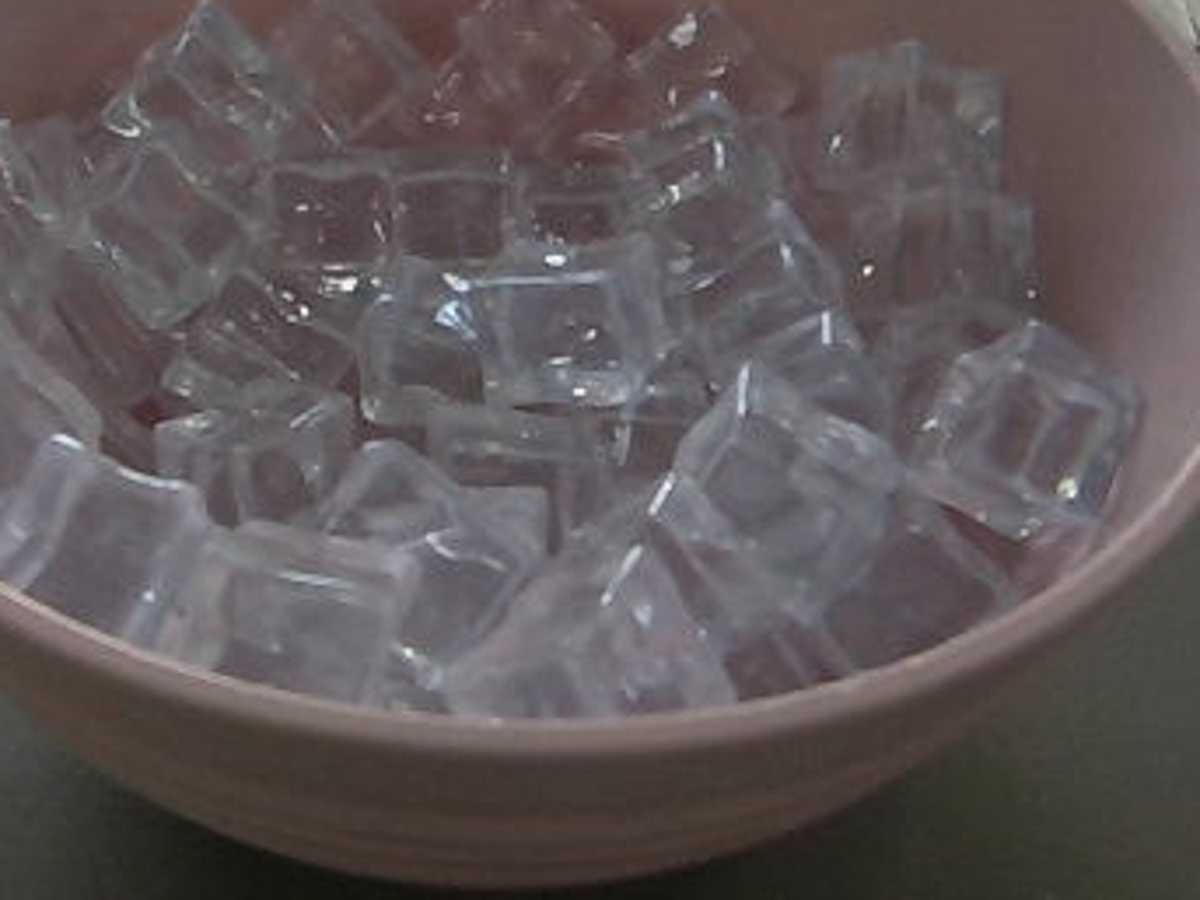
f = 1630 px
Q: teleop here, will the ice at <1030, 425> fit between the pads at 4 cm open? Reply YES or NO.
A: YES
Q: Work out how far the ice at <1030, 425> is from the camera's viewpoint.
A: Roughly 22.3 cm
